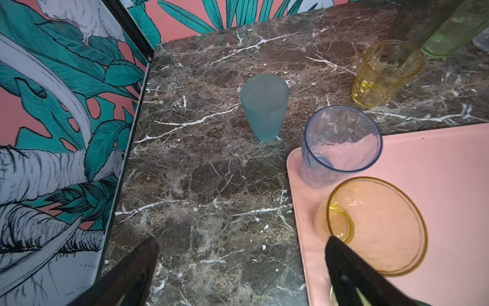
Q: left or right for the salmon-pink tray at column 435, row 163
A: right
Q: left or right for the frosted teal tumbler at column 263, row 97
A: right
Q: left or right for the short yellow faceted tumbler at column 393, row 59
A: right
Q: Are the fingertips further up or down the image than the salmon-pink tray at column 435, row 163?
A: down
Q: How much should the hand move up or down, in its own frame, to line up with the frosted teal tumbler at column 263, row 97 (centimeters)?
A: up by 3.1 centimeters
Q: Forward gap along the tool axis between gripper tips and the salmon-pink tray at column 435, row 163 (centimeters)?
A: 18.7 centimeters
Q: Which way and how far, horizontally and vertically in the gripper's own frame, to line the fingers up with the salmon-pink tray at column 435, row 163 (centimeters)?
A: right by 34.1 centimeters, down by 6.7 centimeters
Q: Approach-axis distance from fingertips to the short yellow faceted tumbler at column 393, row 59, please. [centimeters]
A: 28.8 centimeters
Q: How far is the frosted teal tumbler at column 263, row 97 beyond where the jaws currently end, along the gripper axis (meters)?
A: 0.222 meters
